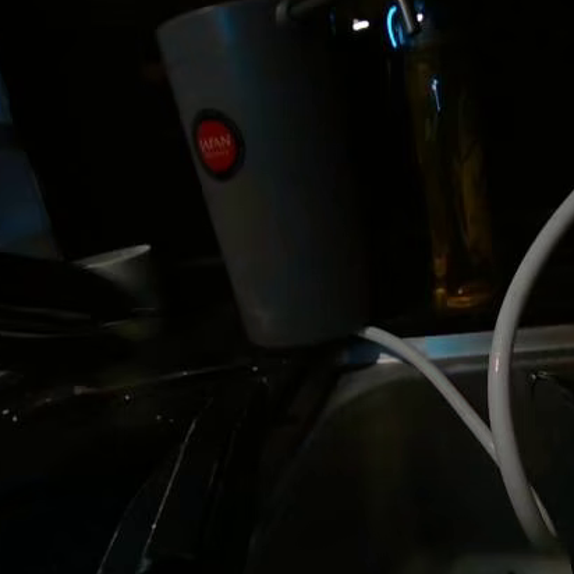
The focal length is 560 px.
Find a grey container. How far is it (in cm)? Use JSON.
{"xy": [254, 85], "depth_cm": 36.8}
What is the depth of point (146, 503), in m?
0.069
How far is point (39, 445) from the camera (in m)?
0.346
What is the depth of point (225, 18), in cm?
35.2
